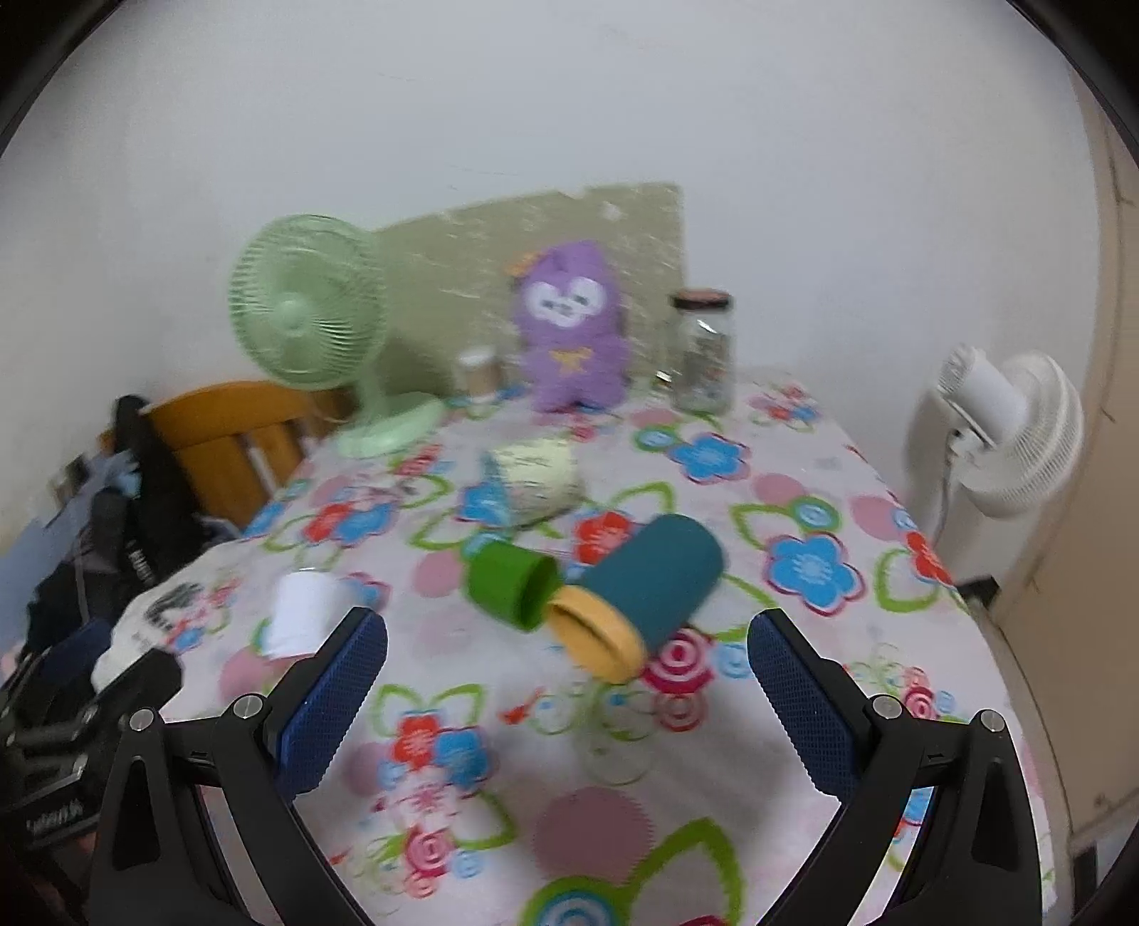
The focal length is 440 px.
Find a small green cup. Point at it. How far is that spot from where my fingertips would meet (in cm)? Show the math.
Where the fingertips would meet: at (569, 608), depth: about 12.9 cm
Small green cup: at (510, 581), depth: about 26.5 cm
Ahead = object depth - fingertip depth = 26.5 - 12.9 = 13.6 cm
Right of the fingertips: about -3.5 cm
Down from the fingertips: about 2.1 cm
Straight-line distance = sqrt(ahead^2 + right^2 + down^2) = sqrt(13.6^2 + (-3.5)^2 + 2.1^2) = 14.2 cm
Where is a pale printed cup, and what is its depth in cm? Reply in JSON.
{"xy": [538, 477], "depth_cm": 34.8}
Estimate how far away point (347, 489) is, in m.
0.48
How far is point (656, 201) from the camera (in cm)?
49.2
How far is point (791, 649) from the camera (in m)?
0.09
